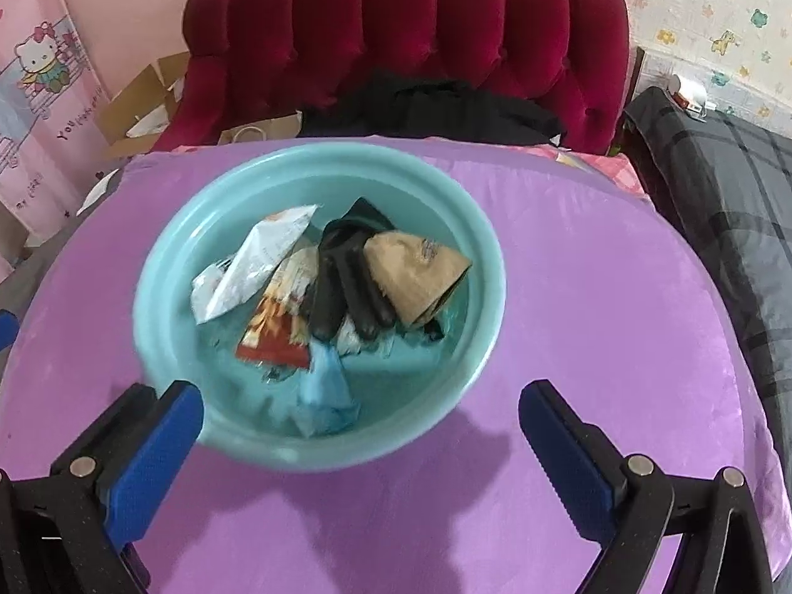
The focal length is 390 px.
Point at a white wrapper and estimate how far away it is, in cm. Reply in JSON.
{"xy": [226, 282], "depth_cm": 28.0}
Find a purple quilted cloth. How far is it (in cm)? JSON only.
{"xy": [449, 542], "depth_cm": 22.4}
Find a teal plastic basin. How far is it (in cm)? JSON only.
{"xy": [407, 387], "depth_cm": 28.6}
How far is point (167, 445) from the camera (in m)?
0.08
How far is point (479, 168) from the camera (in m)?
0.42
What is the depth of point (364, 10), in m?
0.80
